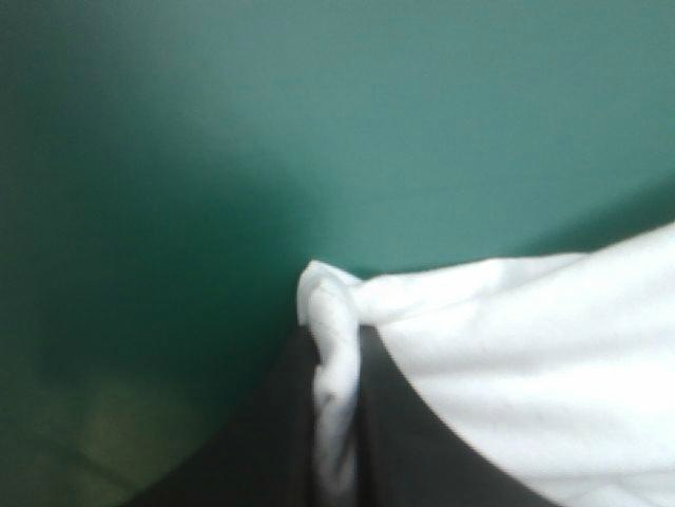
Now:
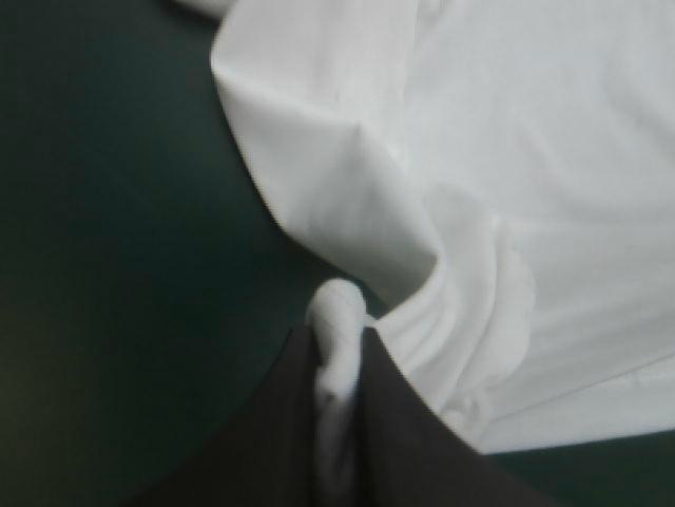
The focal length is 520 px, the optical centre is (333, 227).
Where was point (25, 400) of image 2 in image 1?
out of view
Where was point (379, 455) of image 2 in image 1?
on the gripper
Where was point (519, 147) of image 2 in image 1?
out of view
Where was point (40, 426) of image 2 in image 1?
out of view
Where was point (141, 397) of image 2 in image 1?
out of view
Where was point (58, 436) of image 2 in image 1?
out of view
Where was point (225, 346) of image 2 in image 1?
out of view
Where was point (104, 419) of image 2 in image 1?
out of view
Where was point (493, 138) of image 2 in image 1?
out of view
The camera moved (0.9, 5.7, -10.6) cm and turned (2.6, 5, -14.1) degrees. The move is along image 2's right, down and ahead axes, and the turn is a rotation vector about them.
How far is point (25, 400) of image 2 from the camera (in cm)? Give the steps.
In image 1: out of view, so can't triangulate
Estimated depth ≈ 21.5 cm
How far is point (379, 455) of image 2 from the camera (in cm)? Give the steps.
In image 1: it moves with the camera, so can't triangulate
Estimated depth ≈ 7.0 cm
